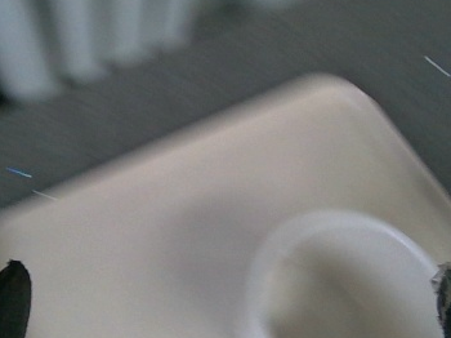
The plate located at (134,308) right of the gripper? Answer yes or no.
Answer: No
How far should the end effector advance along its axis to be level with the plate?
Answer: 17.1 cm
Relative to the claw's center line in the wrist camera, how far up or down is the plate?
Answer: Down by 17.6 cm
